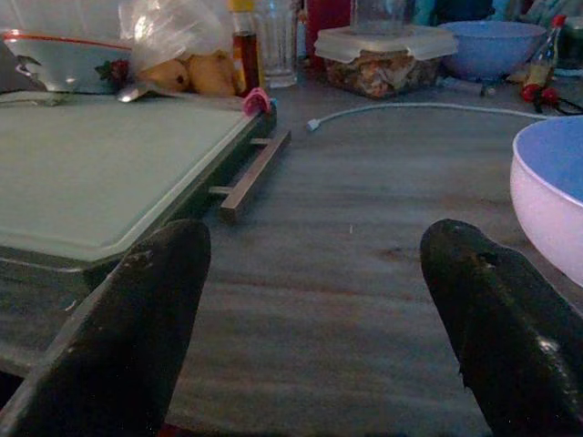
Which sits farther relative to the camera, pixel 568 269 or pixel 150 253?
pixel 568 269

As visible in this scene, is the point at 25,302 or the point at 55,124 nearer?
the point at 25,302

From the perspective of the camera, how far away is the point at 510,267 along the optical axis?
0.224ft

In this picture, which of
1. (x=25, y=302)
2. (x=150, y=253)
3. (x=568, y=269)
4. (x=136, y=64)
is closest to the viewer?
(x=150, y=253)

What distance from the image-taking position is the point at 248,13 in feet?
1.341

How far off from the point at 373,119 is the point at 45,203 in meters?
0.306

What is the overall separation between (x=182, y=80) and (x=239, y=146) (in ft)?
0.579

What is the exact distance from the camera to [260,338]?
170 mm

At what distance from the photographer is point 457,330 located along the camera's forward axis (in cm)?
7.9

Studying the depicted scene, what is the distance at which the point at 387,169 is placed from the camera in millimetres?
297

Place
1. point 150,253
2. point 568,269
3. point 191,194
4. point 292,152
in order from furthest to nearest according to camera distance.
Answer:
point 292,152
point 191,194
point 568,269
point 150,253

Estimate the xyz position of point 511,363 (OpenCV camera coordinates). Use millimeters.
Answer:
(36, 24, 60)

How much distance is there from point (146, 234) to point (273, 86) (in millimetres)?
359

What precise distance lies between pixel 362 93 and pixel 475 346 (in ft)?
1.405

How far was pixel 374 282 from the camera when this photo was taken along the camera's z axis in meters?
0.194

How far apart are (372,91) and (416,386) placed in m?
0.373

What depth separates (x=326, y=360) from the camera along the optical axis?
0.159 m

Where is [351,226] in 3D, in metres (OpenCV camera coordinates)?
(0.036, 0.005, 0.235)

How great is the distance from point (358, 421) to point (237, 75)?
1.285 ft

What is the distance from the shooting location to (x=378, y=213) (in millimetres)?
245

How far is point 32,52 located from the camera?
0.400 metres

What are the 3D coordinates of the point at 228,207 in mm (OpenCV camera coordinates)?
(-42, -7, 238)

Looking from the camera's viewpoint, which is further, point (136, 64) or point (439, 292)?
point (136, 64)
